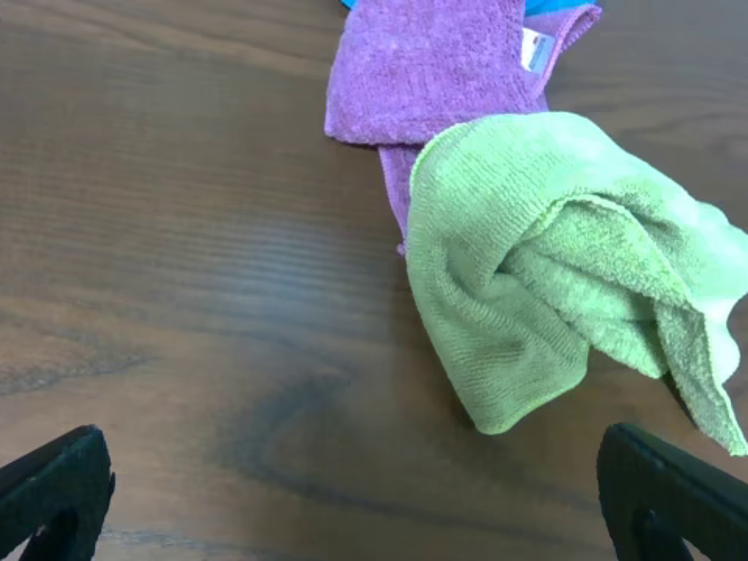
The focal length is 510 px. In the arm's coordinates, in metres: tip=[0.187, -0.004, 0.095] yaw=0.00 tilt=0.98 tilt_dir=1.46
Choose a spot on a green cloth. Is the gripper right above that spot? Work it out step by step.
Green cloth: pixel (571, 256)
Going straight down, the gripper lands at: (297, 520)
Offset right in the image ≈ 0.089 m
Offset up in the image ≈ 0.083 m
Image right, in the arm's axes = (cos(yaw), sin(yaw)) = (cos(0.00), sin(0.00)) = (1.000, 0.000)
Image up, in the arm's axes = (-sin(yaw), cos(yaw)) = (0.000, 1.000)
Move = offset right × image right + offset up × image up = 0.089 × (1.000, 0.000) + 0.083 × (0.000, 1.000) = (0.089, 0.083) m
Target = tip + move = (0.187, -0.004) + (0.089, 0.083) = (0.276, 0.079) m
Distance to move = √(0.089² + 0.083²) = 0.122 m
Lined up (within 0.02 m)? 0.122 ≥ 0.02, so no
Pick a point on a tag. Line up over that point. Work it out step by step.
Tag: pixel (539, 44)
Going straight down, the gripper lands at: (297, 520)
Offset right in the image ≈ 0.120 m
Offset up in the image ≈ 0.243 m
Image right, in the arm's axes = (cos(yaw), sin(yaw)) = (cos(0.00), sin(0.00)) = (1.000, 0.000)
Image up, in the arm's axes = (-sin(yaw), cos(yaw)) = (0.000, 1.000)
Move = offset right × image right + offset up × image up = 0.120 × (1.000, 0.000) + 0.243 × (0.000, 1.000) = (0.120, 0.243) m
Target = tip + move = (0.187, -0.004) + (0.120, 0.243) = (0.307, 0.239) m
Distance to move = √(0.120² + 0.243²) = 0.271 m
Lined up already (within 0.02 m)? 0.271 ≥ 0.02, so no
